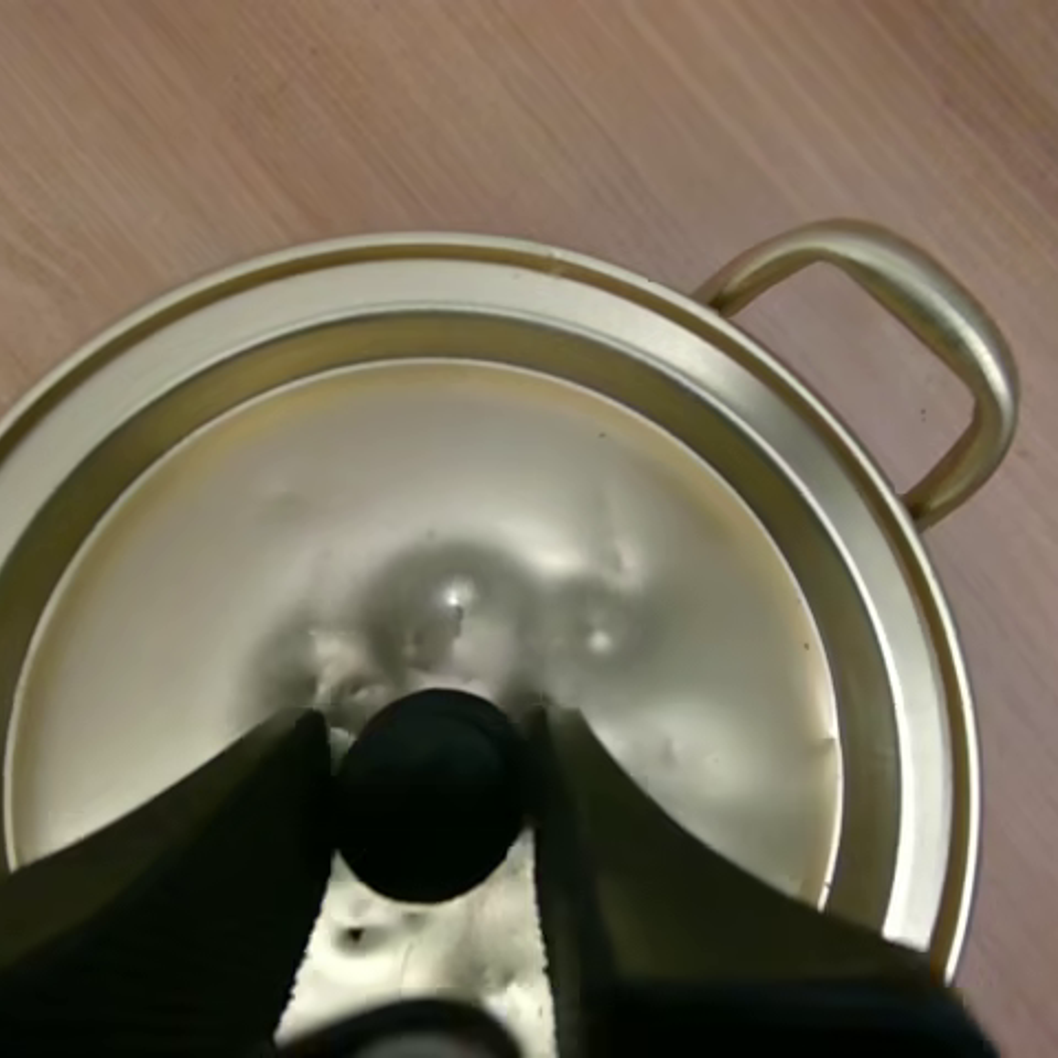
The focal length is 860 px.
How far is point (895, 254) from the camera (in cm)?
12.7
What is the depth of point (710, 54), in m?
0.23
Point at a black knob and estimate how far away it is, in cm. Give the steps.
Position in the image: (430, 801)
Edge pixels: (430, 688), (430, 902)
Apparent size = 902 - 688 = 214 px
Real size: about 2.8 cm
Depth = focal length * real size / apparent size = 860 * 2.8 / 214 = 11.3 cm
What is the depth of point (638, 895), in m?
0.07
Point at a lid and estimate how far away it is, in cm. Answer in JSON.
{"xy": [530, 508], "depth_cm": 14.3}
